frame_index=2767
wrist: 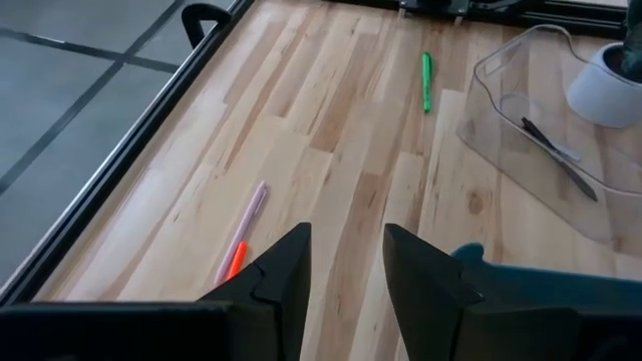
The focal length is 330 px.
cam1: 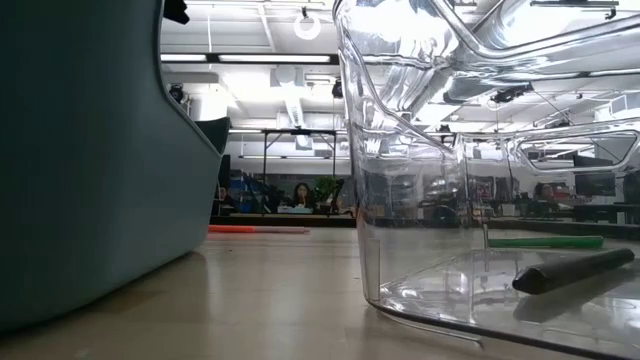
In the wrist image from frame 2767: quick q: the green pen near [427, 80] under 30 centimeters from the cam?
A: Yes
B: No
B
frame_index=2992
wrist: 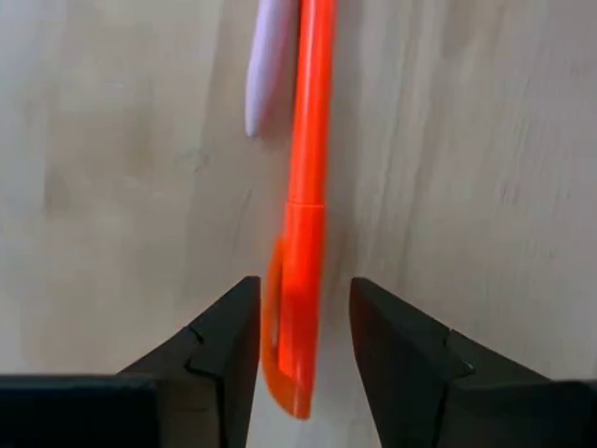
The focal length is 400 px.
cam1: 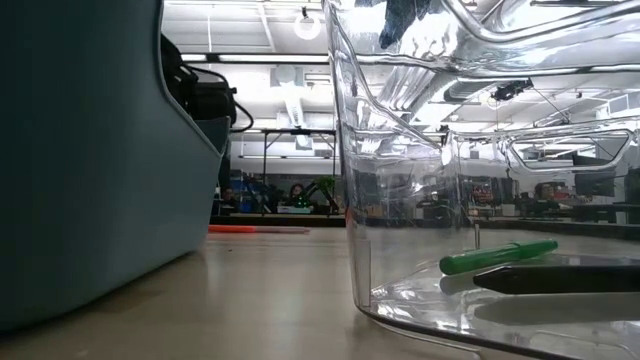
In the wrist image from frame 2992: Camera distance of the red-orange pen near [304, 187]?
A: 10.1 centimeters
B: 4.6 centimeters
A
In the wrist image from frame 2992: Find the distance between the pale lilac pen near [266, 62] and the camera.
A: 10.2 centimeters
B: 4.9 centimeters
A
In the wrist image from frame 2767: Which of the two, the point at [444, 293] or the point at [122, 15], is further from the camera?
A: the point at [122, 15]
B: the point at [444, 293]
A
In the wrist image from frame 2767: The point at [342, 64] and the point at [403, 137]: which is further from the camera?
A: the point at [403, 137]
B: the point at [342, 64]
B
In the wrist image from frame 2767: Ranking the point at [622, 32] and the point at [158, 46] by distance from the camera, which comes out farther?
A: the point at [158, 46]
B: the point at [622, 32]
A
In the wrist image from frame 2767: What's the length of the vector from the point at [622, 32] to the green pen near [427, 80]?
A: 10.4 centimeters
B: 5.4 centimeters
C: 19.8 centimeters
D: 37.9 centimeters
D
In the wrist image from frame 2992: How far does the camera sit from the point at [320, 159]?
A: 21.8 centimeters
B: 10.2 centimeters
B
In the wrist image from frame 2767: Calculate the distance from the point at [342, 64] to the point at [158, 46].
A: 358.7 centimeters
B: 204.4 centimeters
B
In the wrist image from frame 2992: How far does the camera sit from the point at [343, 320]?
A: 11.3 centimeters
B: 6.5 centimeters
A
